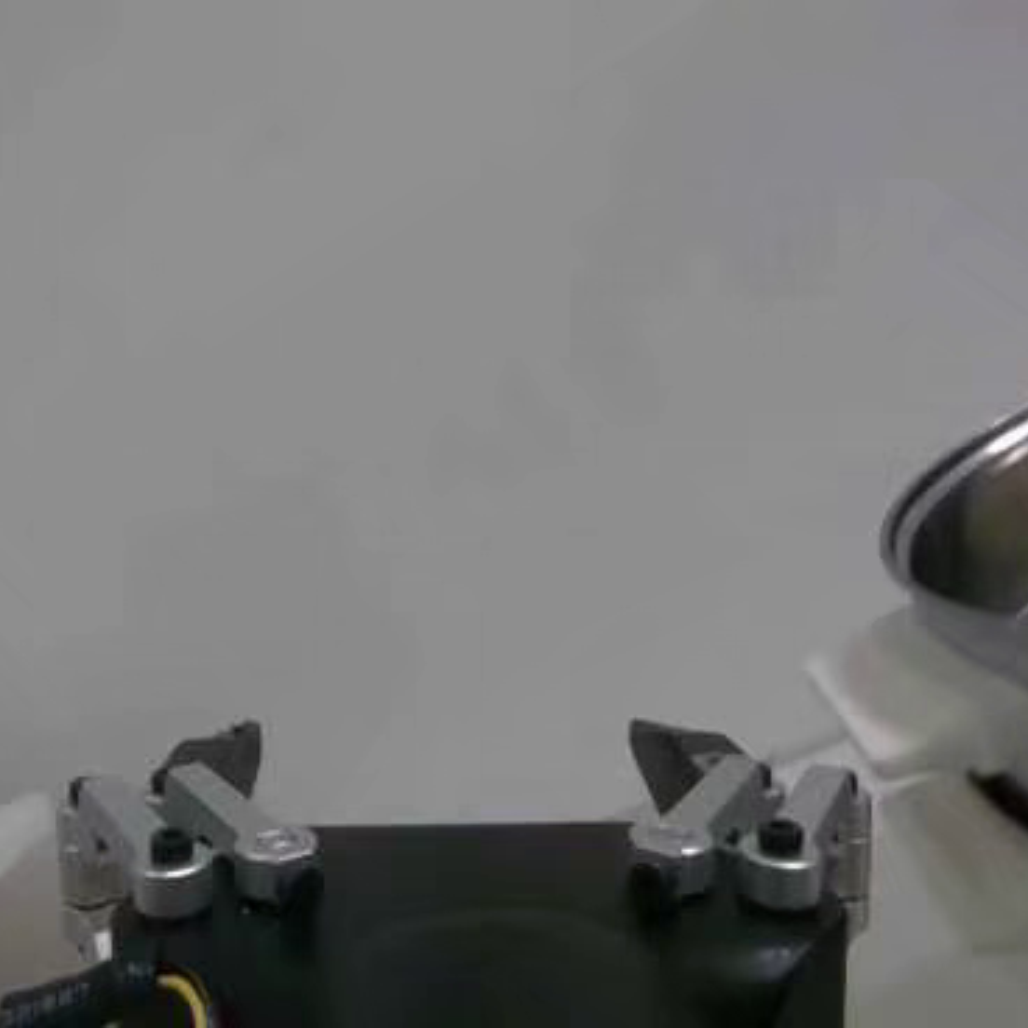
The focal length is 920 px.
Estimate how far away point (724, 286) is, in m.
0.58
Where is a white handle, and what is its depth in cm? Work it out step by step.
Pixel: (934, 716)
Opposite edges: (861, 753), (983, 670)
Size in pixels = √((983 - 861)² + (753 - 670)²) = 148 px
Physical size ≈ 4.1 cm
Distance from the camera = focal length × physical size / size in pixels = 920 × 4.1 / 148 = 25.5 cm
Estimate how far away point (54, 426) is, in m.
0.65
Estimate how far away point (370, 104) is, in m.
0.57
